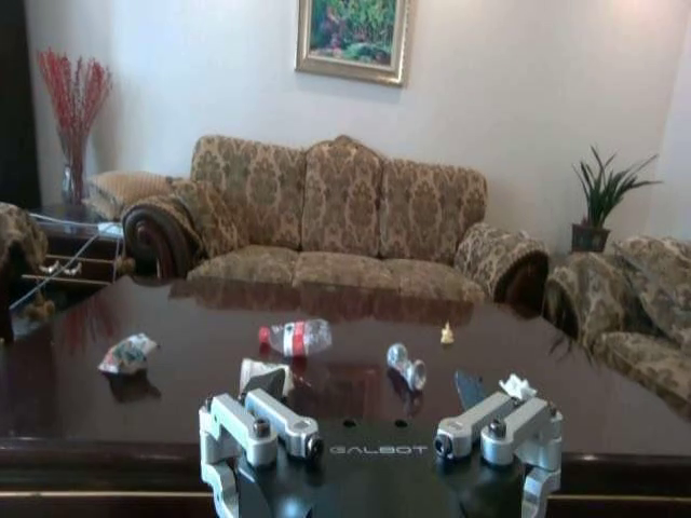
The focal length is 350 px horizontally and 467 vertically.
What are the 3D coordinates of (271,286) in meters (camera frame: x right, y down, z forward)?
(-0.319, 0.075, 1.445)

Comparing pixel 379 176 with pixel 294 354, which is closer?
pixel 294 354

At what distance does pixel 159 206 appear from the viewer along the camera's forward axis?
1.771 metres

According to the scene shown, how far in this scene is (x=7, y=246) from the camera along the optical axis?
4.079ft

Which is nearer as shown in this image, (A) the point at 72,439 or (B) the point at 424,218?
(A) the point at 72,439

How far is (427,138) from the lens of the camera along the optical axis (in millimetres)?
2710

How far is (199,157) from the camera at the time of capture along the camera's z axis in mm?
2303

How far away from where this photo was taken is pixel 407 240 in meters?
2.427

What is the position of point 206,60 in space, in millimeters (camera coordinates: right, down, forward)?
(-1013, -1073, 2494)

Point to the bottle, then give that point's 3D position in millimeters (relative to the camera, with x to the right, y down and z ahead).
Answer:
(294, 337), at (-145, 149, 930)

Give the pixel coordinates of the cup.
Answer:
(249, 369)

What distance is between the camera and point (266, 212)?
2.344m

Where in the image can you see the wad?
(518,386)

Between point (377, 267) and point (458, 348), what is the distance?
3.504 ft

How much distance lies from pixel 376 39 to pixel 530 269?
1611 millimetres

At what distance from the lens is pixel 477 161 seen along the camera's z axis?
108.74 inches

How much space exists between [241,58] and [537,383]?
242.2 centimetres

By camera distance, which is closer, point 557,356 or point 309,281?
point 557,356

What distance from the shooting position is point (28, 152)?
2.397 metres

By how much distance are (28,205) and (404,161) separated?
260.6 cm
